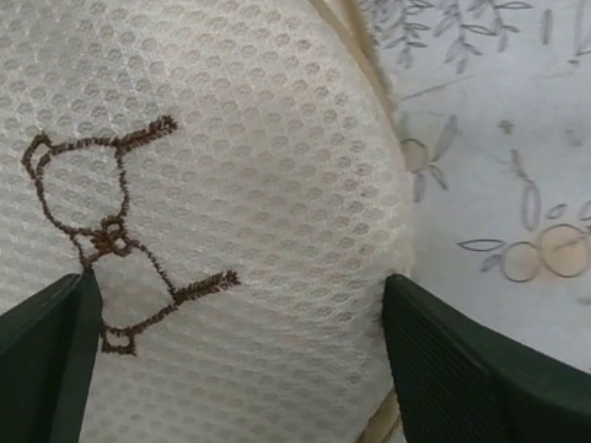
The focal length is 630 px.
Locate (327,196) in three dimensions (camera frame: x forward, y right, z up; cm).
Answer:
(13.9, 0.7, 0.6)

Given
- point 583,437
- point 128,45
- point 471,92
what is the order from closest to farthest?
point 583,437 < point 128,45 < point 471,92

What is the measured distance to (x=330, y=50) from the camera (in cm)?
13.6

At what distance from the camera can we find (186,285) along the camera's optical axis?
0.143m

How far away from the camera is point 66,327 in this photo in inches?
4.67

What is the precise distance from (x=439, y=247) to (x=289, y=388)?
51mm

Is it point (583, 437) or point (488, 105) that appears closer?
point (583, 437)

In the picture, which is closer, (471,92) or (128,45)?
(128,45)

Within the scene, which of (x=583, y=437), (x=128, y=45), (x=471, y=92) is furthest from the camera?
(x=471, y=92)

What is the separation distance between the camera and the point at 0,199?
0.141m

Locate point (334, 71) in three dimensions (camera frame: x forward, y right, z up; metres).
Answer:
(0.135, 0.008, 0.032)

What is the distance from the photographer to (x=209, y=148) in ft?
0.448

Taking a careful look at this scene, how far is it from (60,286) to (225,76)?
57 millimetres

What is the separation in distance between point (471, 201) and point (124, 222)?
3.29 inches

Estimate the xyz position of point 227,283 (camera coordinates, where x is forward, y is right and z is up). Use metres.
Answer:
(0.142, -0.016, -0.014)

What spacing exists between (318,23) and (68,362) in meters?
0.088

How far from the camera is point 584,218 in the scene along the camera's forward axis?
150 mm

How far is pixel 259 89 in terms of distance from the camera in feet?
0.441

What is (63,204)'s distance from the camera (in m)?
0.141

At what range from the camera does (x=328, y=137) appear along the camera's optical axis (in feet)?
0.448

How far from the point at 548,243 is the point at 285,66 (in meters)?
0.075

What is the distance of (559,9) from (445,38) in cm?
2.6
